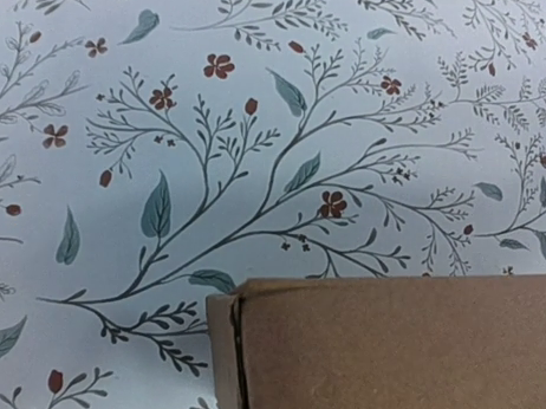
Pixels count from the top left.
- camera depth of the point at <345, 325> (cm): 9.4
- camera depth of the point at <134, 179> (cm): 18.6
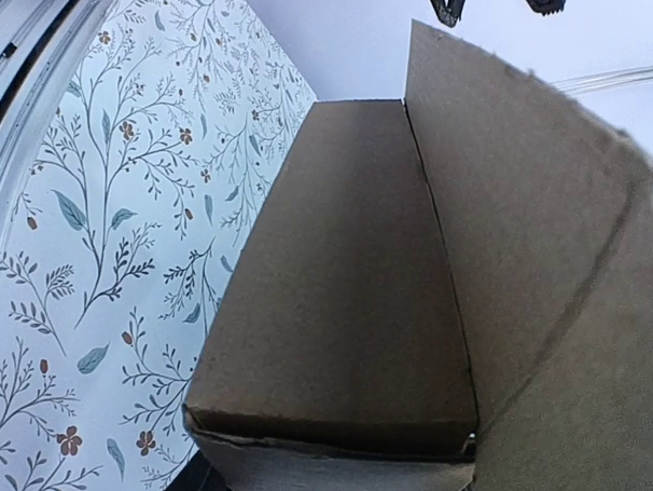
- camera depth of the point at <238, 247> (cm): 38.7
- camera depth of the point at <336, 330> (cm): 6.6
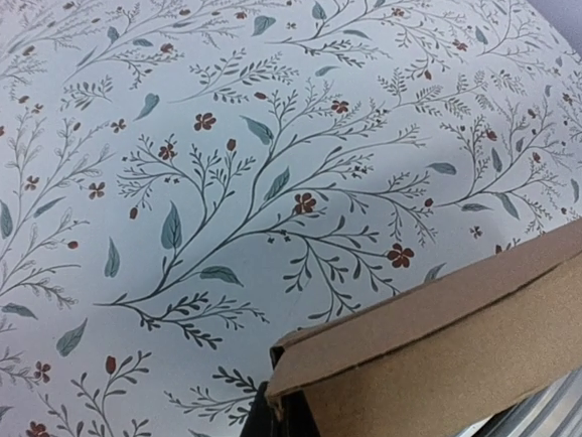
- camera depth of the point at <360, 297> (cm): 21.1
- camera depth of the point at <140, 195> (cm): 21.8
